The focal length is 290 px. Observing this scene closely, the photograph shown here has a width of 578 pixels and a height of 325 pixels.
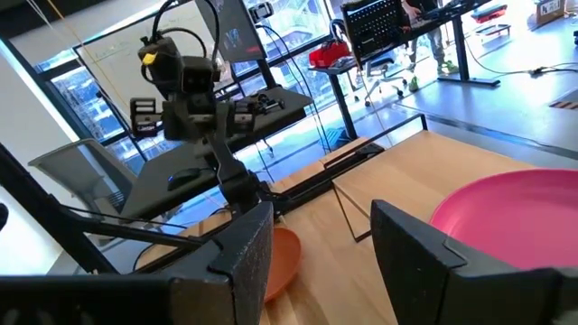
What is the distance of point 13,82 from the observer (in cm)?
294.8

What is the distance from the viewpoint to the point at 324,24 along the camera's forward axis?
3523 mm

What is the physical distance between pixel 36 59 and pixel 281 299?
3.923 metres

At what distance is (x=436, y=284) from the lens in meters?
0.065

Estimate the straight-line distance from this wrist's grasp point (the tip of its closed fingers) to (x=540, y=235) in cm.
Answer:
27.7

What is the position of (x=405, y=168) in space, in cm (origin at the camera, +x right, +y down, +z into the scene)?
(16.9, 0.8, 45.0)

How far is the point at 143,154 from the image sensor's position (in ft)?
10.840

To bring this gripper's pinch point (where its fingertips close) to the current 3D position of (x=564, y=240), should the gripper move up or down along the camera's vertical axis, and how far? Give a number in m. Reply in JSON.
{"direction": "down", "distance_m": 0.050}

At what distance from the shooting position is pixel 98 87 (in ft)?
10.047

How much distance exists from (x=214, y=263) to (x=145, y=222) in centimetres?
88.7

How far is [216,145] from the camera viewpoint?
72.2cm

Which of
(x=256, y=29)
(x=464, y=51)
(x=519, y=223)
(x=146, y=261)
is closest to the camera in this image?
(x=519, y=223)

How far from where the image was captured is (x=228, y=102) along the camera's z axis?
0.459 m

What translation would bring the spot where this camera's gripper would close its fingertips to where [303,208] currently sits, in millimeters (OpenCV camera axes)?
(12, 97, 632)

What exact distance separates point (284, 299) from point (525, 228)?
38.4cm

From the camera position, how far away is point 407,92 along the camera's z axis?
3.583m

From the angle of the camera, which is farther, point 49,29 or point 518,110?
point 49,29

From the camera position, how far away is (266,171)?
2.982 m

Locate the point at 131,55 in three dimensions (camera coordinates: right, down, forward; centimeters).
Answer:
(-171.6, -113.1, 304.6)

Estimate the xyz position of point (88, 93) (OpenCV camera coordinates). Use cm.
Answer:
(-227.3, -77.1, 319.9)

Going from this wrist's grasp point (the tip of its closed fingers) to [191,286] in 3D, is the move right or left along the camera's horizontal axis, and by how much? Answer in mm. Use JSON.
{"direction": "left", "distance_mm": 26}

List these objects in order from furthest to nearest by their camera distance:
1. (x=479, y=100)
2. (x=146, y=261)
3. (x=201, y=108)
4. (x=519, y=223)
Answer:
(x=479, y=100) > (x=146, y=261) > (x=201, y=108) > (x=519, y=223)

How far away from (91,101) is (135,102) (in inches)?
139.12

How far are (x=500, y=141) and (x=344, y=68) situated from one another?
51.41 inches

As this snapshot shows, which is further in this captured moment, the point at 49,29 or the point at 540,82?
the point at 49,29

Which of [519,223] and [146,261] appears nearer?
[519,223]

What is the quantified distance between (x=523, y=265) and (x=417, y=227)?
24.9 centimetres
